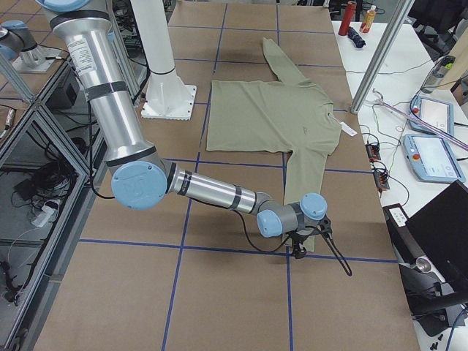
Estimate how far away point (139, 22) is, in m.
1.078
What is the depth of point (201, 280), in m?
0.952
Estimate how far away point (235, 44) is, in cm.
182.6
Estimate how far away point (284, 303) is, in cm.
91.0
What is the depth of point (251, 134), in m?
1.348
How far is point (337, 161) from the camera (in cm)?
126.1
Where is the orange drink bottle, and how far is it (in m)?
(368, 19), 2.041 m
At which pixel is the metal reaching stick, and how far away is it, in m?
(392, 110), 1.605 m
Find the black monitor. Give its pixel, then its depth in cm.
(433, 240), 90.3 cm
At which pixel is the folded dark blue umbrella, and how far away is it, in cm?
(352, 34), 204.4 cm
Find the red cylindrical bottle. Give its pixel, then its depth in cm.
(348, 16), 196.4 cm
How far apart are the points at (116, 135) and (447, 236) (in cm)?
100.0
